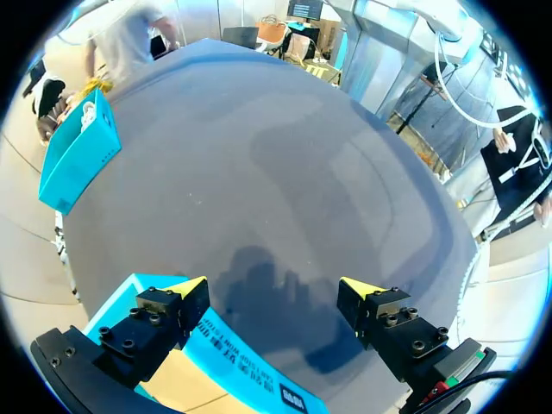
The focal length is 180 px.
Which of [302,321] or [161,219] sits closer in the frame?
[302,321]

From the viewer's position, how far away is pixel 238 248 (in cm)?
29.6

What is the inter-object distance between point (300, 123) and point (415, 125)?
6.927ft

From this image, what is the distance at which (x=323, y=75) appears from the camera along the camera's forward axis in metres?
1.79

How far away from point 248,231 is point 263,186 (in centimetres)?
8.8

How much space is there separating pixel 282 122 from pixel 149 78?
27.16 inches

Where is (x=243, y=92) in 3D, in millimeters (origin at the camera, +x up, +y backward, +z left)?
(339, -437, 88)

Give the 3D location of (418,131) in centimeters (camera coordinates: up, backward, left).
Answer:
(95.1, -150.9, -172.0)

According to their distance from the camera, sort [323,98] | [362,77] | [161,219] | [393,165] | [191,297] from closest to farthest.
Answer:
[191,297] → [161,219] → [393,165] → [323,98] → [362,77]

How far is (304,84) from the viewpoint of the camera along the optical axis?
46.9 cm

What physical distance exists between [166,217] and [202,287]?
26.1 centimetres

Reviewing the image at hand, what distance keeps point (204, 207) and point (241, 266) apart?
0.411 ft

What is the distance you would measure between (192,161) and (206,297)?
1.042 ft

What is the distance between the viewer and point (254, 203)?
1.063ft

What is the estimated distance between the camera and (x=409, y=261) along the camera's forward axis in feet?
0.99

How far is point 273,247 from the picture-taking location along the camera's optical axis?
0.30 meters

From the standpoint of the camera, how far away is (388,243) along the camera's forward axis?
0.31 meters

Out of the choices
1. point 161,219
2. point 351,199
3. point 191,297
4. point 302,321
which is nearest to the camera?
point 191,297

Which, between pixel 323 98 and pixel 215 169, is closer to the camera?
pixel 215 169

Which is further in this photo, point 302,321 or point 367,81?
point 367,81

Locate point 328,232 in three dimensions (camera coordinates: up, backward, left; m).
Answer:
(-0.038, -0.314, -0.096)

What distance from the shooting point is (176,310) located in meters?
0.07

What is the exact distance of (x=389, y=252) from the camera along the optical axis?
307mm
